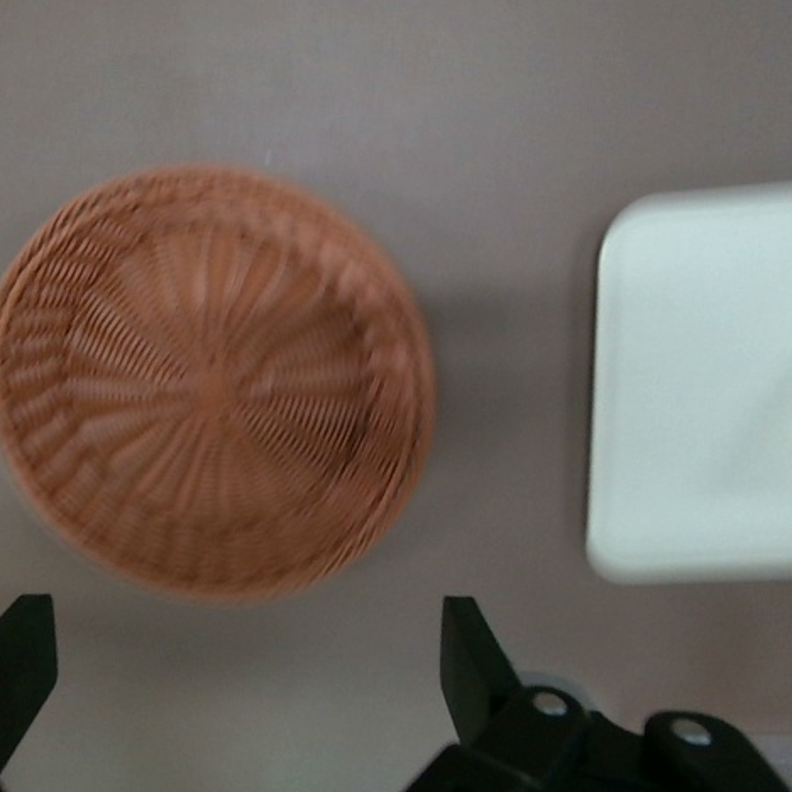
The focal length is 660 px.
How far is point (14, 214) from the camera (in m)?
0.451
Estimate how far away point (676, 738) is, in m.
0.093
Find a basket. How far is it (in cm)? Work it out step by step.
Position in the image: (209, 364)
Edges: (209, 168), (209, 598)
Size in the image = 598 - 168 = 430 px
Real size ~ 28.8 cm
Depth = focal length * real size / size in the image = 660 * 28.8 / 430 = 44.2 cm
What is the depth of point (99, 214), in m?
0.391
